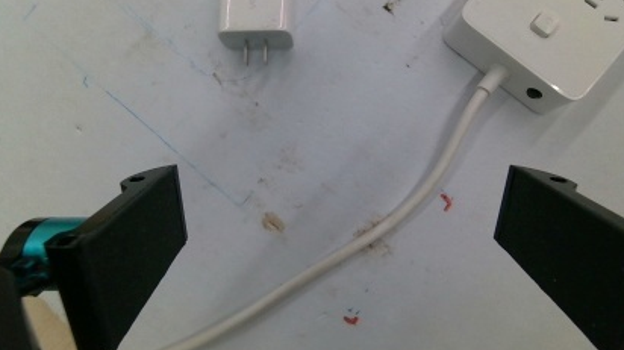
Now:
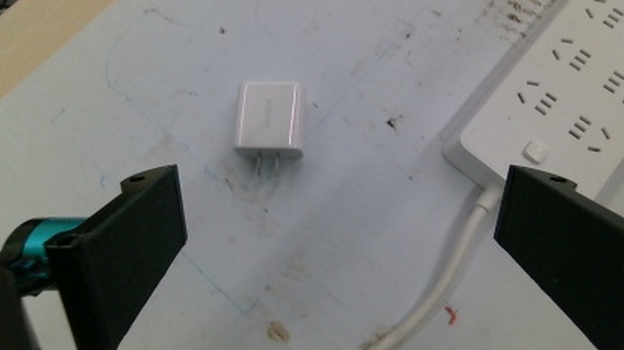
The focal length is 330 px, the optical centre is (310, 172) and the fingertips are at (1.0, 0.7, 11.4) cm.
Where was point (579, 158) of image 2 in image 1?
[593, 29]
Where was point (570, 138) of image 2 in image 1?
[585, 7]
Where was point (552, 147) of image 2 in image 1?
[564, 18]
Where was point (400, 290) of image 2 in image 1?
[396, 179]
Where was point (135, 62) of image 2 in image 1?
out of view
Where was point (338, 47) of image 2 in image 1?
out of view
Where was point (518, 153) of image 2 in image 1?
[526, 26]
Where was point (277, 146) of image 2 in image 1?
[265, 28]
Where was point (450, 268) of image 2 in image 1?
[447, 155]
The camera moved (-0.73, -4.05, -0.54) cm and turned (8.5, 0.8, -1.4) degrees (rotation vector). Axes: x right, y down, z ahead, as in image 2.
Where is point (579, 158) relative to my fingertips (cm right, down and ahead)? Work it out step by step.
In image 1: (593, 29)
Lens distortion: small
Without the rotation = (593, 29) rotated by (-8.5, -0.8, 1.4) degrees = (574, 92)
Shift in y = 92 − 158 = -66 px
Pixels from centre = 92 − 172 = -80 px
Depth = (focal length × move down − pixels from centre × move ahead) ÷ shift = (330 × (-4.05) − (-80) × (-0.54)) ÷ (-66) = (-1336.5 − 43.2) ÷ (-66) = -1379.7 ÷ (-66) = 20.9 cm
Right of the camera ≈ 17.2 cm
Down from the camera ≈ -0.9 cm
From the fingertips = (right, down, depth) − fingertips = (17.2, -0.9, 20.9) − (1.0, 0.7, 11.4) = (16.2, -1.6, 9.5) cm
Between the fingers? no
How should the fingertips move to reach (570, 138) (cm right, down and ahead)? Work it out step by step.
In image 1: (585, 7)
Lens distortion: small
Without the rotation = (585, 7) rotated by (-8.5, -0.8, 1.4) degrees = (565, 72)
Shift in y = 72 − 138 = -66 px
Pixels from centre = 72 − 172 = -100 px
Depth = (focal length × move down − pixels from centre × move ahead) ÷ shift = (330 × (-4.05) − (-100) × (-0.54)) ÷ (-66) = (-1336.5 − 54) ÷ (-66) = -1390.5 ÷ (-66) = 21.1 cm
Right of the camera ≈ 16.8 cm
Down from the camera ≈ -2.2 cm
From the fingertips = (right, down, depth) − fingertips = (16.8, -2.2, 21.1) − (1.0, 0.7, 11.4) = (15.8, -2.9, 9.7) cm
Between the fingers? no
